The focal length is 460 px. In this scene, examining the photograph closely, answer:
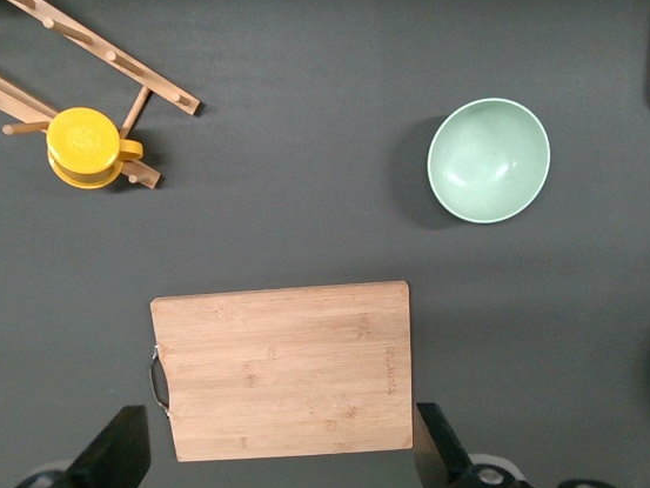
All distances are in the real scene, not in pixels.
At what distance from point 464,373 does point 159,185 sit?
469mm

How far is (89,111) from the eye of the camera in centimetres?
44.9

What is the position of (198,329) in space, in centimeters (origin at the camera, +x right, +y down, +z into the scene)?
(-16.5, 11.2, 58.3)

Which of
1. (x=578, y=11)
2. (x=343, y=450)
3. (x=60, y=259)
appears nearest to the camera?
(x=578, y=11)

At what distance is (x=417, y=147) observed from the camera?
1.829 feet

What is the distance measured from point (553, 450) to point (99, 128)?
711 mm

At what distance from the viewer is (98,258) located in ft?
1.887

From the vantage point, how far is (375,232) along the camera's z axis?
0.576m

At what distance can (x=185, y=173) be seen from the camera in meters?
0.557

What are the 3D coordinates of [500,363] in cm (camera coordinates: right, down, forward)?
(23.6, 16.2, 61.3)

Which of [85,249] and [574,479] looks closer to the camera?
[85,249]

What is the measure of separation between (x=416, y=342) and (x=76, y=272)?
1.491ft

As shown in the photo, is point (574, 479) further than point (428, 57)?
Yes

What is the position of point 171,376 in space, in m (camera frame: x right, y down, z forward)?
(-0.206, 0.178, 0.595)

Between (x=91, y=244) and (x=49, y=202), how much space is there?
7.0 cm

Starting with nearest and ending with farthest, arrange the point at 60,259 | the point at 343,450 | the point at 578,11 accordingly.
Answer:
the point at 578,11 < the point at 60,259 < the point at 343,450

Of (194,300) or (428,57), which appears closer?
(428,57)

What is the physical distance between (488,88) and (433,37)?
0.088 meters

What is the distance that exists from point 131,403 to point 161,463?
102 mm

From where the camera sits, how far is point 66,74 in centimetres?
53.2

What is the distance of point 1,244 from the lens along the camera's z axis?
0.569 meters

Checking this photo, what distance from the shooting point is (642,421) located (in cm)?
63.4

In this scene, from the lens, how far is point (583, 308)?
600mm
